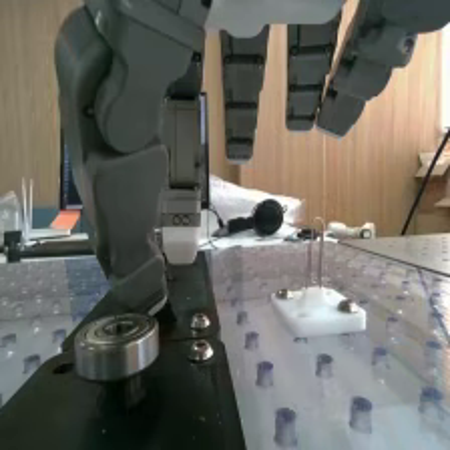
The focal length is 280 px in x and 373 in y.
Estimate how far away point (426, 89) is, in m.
2.828
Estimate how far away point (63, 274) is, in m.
0.275
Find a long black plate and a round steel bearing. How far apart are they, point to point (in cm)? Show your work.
Long black plate: at (191, 412), depth ≈ 7.5 cm
Round steel bearing: at (117, 346), depth ≈ 7.5 cm
Difference across the image ≈ 2.5 cm
Depth difference = 7.5 - 7.5 = 0.0 cm
Straight-line distance = √(difference across the image² + depth difference²) = √(2.5² + 0.0²) = 2.5 cm
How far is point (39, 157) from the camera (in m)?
2.528
